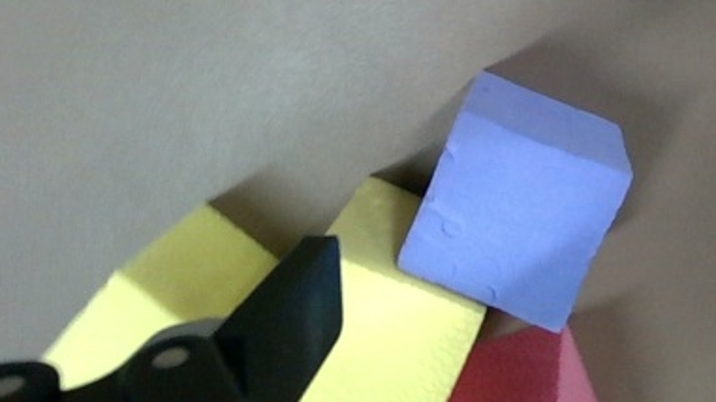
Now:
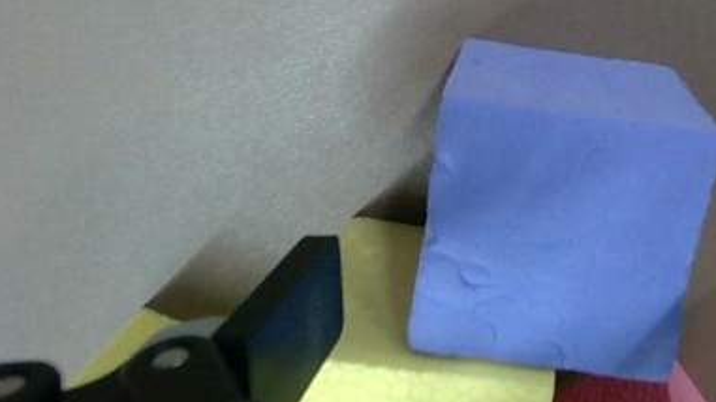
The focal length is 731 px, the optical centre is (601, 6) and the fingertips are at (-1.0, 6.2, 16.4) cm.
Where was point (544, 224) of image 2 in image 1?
[504, 207]
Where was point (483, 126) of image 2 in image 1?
[480, 133]
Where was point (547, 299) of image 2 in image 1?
[493, 256]
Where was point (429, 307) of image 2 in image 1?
[416, 243]
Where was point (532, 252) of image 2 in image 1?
[492, 223]
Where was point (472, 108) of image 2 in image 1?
[476, 119]
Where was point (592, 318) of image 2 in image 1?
[519, 276]
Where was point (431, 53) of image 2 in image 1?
[453, 75]
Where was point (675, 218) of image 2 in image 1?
[589, 224]
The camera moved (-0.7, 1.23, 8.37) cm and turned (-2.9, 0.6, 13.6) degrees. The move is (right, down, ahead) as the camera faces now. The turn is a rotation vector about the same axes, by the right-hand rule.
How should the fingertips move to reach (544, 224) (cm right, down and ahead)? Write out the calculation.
In image 1: (504, 207)
Lens distortion: small
Corrected for the turn = (504, 207) rotated by (2.9, -0.6, -13.6) degrees = (543, 186)
Disparity in y = 186 - 224 = -38 px
Pixels from centre = 186 - 6 = 180 px
Depth = (focal length * move down - pixels from centre * move ahead) / disparity = (731 * 1.23 - 180 * 8.37) / (-38) = (899.13 - 1506.6) / (-38) = -607.47 / (-38) = 16.0 cm
Right of the camera = (x - centre x) * depth / focal length = (544 - 601) * 16.0 / 731 = -1.2 cm
Down from the camera = (y - centre y) * depth / focal length = (224 - 6) * 16.0 / 731 = 4.8 cm
Offset = (right, down, depth) - fingertips = (-1.2, 4.8, 16.0) - (-1.0, 6.2, 16.4) = (-0.2, -1.4, -0.4) cm
Between the fingers? maybe
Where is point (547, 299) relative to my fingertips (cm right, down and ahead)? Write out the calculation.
In image 1: (493, 256)
Lens distortion: small
Corrected for the turn = (493, 256) rotated by (2.9, -0.6, -13.6) degrees = (544, 235)
Disparity in y = 235 - 299 = -64 px
Pixels from centre = 235 - 6 = 229 px
Depth = (focal length * move down - pixels from centre * move ahead) / disparity = (731 * 1.23 - 229 * 8.37) / (-64) = (899.13 - 1916.73) / (-64) = -1017.6 / (-64) = 15.9 cm
Right of the camera = (x - centre x) * depth / focal length = (547 - 601) * 15.9 / 731 = -1.2 cm
Down from the camera = (y - centre y) * depth / focal length = (299 - 6) * 15.9 / 731 = 6.4 cm
Offset = (right, down, depth) - fingertips = (-1.2, 6.4, 15.9) - (-1.0, 6.2, 16.4) = (-0.2, 0.2, -0.5) cm
Between the fingers? yes
